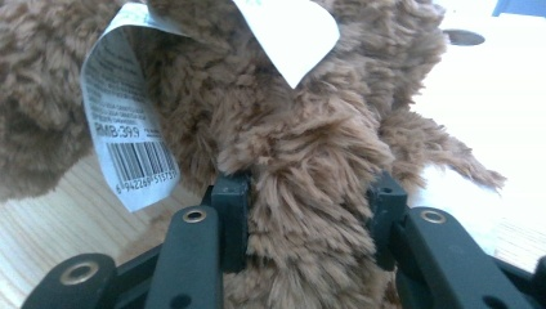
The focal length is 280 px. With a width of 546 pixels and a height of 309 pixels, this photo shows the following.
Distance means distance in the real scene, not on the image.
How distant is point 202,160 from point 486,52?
0.31m

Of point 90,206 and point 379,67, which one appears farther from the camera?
point 90,206

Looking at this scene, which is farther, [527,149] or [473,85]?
[473,85]

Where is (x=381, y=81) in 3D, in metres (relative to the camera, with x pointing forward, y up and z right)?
(0.093, 0.024, 0.036)

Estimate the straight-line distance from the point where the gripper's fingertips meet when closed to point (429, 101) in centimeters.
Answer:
16.3

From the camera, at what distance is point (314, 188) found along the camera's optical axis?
76 millimetres

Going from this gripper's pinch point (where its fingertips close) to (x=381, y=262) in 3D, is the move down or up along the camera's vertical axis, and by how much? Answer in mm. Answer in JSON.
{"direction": "down", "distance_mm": 24}

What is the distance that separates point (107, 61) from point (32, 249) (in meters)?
0.12

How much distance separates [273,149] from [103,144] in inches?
2.10

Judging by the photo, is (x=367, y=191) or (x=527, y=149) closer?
(x=367, y=191)

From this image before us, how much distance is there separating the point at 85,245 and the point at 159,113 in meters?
0.09

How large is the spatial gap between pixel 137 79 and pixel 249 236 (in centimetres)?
6.4

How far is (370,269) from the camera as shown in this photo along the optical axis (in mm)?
77

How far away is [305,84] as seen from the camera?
0.08m

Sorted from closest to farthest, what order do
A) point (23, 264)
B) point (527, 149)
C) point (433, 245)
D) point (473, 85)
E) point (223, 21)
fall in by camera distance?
1. point (433, 245)
2. point (223, 21)
3. point (23, 264)
4. point (527, 149)
5. point (473, 85)

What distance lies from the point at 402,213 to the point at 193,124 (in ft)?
0.23

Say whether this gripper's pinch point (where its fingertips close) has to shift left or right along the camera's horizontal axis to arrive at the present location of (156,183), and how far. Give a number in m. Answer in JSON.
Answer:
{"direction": "left", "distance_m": 0.049}

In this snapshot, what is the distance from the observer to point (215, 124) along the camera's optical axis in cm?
9.0

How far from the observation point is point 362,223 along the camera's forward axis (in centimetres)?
7.7

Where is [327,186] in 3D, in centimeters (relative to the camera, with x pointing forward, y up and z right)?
(7.7, -0.9, 1.5)

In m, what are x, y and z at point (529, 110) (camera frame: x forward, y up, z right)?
(0.202, 0.032, 0.187)

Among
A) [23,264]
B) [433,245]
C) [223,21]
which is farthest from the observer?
[23,264]

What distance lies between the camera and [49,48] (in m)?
0.11

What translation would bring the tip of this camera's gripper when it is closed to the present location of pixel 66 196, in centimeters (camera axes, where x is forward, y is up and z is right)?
(5.8, -1.9, -13.5)

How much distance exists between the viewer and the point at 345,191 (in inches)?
3.02

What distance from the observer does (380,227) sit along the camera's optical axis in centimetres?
7.6

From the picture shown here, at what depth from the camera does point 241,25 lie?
0.08 m
